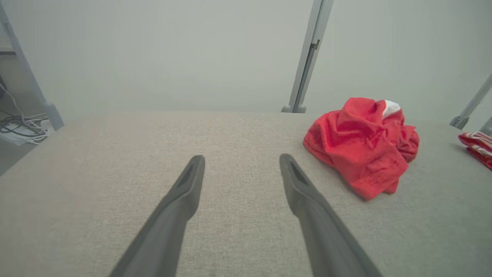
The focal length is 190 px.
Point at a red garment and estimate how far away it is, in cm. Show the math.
Location: (363, 141)
Edges: (333, 111), (404, 171)
Span in pixels = sqrt((404 - 333)**2 + (171 - 111)**2) = 93 px
True span ~ 12.4 cm
Depth = focal length * true span / span in pixels = 190 * 12.4 / 93 = 25.3 cm
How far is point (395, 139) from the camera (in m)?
0.249
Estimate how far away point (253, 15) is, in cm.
61.4
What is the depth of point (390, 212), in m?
0.236
